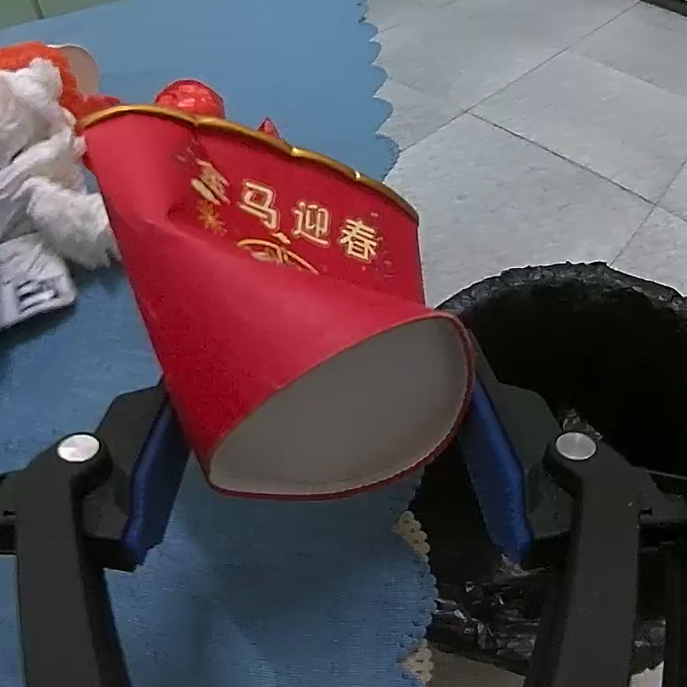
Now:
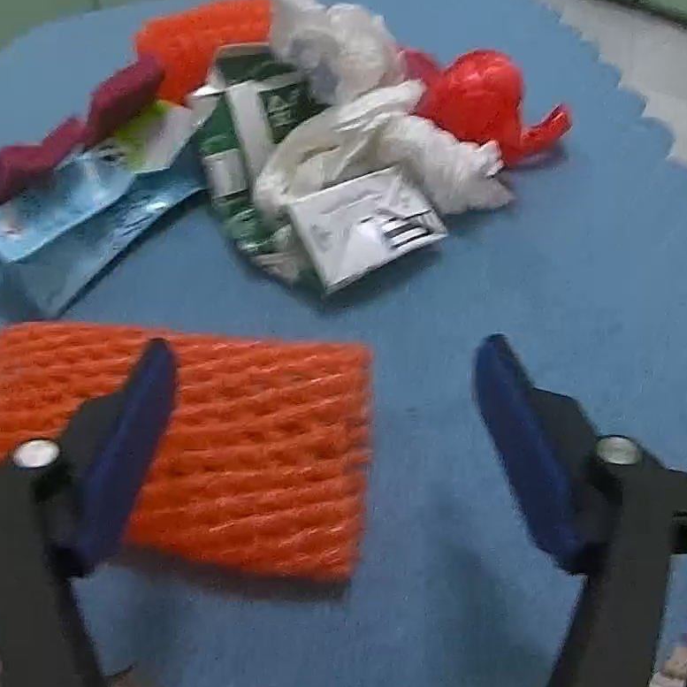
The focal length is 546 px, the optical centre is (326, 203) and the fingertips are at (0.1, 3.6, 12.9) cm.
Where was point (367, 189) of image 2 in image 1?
[15, 252]
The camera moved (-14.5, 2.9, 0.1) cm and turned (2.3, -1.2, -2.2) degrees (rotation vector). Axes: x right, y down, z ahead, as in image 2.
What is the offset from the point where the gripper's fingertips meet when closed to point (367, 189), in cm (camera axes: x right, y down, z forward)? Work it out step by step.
Same point in image 1: (15, 252)
Lens distortion: too large to triangulate
Depth ≈ 20.4 cm
Right of the camera = (x - centre x) × depth / focal length = (367 - 326) × 20.4 / 546 = 1.5 cm
Down from the camera = (y - centre y) × depth / focal length = (189 - 203) × 20.4 / 546 = -0.5 cm
From the fingertips = (right, down, depth) - fingertips = (1.5, -0.5, 20.4) - (0.1, 3.6, 12.9) = (1.4, -4.1, 7.5) cm
Between the fingers? no
